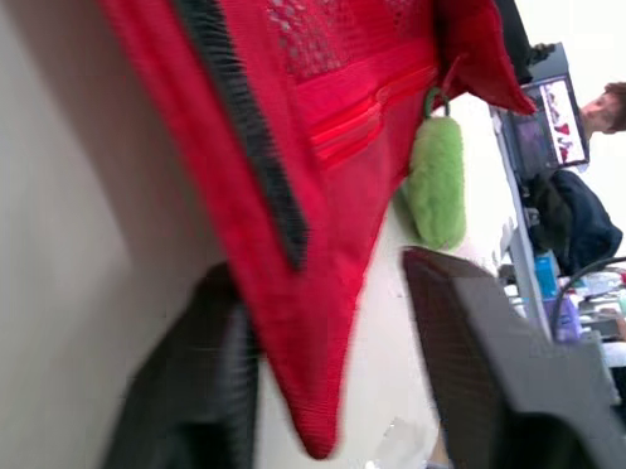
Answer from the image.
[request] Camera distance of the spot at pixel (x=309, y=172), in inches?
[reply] Estimated at 4.0 in.
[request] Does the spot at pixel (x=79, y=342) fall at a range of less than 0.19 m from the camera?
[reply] yes
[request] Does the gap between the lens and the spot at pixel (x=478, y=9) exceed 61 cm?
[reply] no
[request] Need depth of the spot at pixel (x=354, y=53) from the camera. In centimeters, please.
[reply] That's 16.9 cm.
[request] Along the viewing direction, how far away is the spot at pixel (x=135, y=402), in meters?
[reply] 0.064 m or so.
